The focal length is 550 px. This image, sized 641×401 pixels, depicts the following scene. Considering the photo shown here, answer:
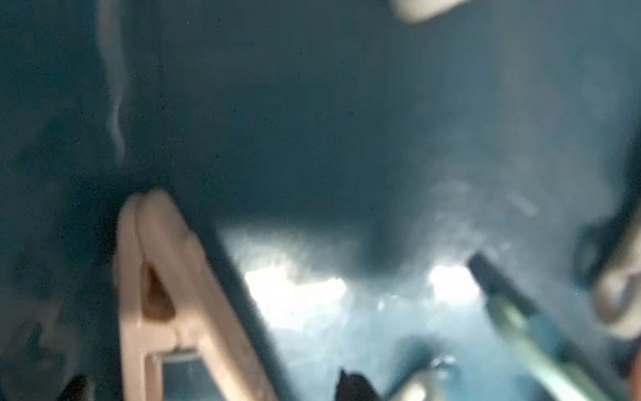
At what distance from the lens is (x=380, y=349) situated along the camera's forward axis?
0.424ft

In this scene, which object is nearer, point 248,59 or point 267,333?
point 248,59

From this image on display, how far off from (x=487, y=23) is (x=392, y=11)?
16 mm

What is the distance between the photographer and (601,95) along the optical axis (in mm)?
109

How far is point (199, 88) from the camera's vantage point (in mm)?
106

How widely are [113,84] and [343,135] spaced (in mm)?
46

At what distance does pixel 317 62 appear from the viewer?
10.5cm

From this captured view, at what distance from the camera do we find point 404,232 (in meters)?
0.12

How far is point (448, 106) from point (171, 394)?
0.08 m

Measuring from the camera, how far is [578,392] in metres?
0.12

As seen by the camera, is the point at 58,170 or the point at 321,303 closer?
the point at 58,170

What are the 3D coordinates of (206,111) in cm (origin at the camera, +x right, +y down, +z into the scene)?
(-2.3, -1.7, 10.8)

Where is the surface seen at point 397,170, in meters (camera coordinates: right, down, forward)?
(0.014, -0.006, 0.114)

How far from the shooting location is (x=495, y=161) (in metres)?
0.11

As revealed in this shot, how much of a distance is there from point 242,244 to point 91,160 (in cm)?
3.6

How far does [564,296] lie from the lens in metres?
0.12
